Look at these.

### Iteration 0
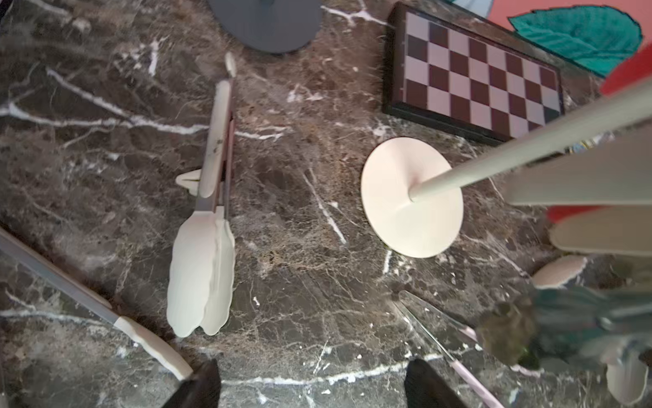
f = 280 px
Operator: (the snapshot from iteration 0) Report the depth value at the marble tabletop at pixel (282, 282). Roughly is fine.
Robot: about 28 centimetres
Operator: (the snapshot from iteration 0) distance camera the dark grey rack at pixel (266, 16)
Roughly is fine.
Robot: about 34 centimetres

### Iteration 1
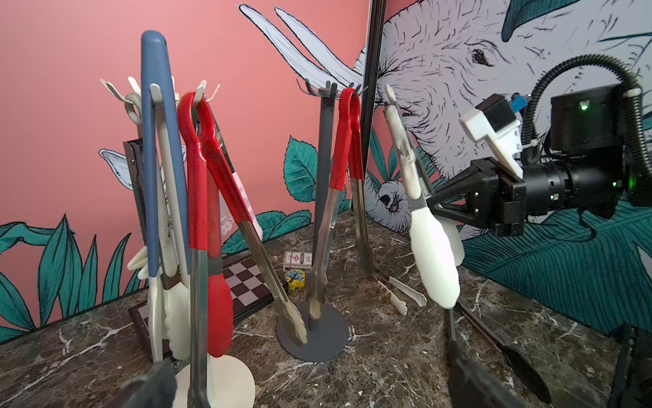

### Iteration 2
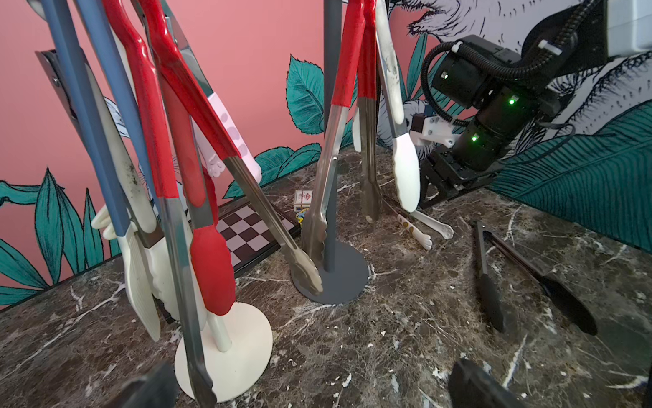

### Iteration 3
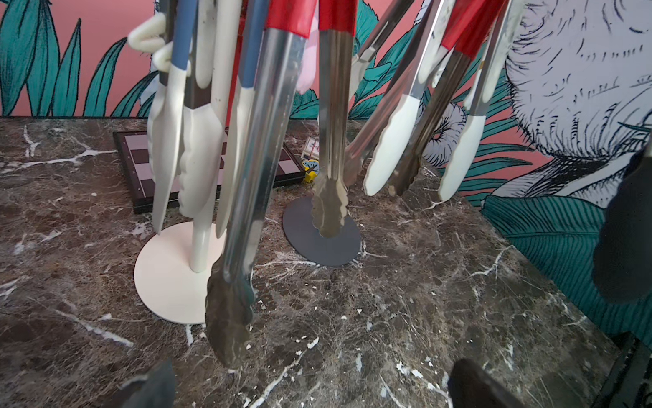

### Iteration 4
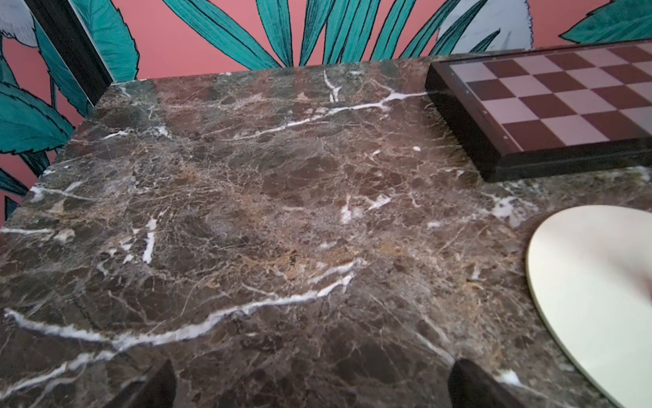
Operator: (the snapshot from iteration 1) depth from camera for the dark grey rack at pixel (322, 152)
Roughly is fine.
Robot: about 40 centimetres
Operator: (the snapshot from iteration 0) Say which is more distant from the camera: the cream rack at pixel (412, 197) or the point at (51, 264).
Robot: the cream rack at pixel (412, 197)
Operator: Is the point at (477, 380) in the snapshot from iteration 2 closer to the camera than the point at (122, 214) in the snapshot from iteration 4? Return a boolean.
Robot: true
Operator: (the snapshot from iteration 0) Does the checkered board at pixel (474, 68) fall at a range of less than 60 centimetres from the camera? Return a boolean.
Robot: true
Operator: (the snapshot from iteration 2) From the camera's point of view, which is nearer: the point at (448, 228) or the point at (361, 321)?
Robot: the point at (361, 321)
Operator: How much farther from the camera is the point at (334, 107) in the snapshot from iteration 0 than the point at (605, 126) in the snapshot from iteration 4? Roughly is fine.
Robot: 11 centimetres
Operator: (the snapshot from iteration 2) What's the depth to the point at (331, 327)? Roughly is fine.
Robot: about 43 centimetres
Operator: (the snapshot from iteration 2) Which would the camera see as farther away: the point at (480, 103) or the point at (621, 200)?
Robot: the point at (621, 200)
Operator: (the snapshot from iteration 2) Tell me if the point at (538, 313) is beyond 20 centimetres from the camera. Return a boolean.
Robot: true
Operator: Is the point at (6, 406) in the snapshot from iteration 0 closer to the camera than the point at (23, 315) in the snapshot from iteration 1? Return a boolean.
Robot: true
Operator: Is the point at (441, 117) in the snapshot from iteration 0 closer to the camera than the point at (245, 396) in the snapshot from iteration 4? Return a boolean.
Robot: false
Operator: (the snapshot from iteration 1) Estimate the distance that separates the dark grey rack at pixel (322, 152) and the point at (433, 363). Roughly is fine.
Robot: about 40 centimetres
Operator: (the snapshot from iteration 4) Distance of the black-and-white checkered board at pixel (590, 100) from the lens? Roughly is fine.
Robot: about 25 centimetres
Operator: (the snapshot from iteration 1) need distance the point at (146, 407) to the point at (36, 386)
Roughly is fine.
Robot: about 56 centimetres
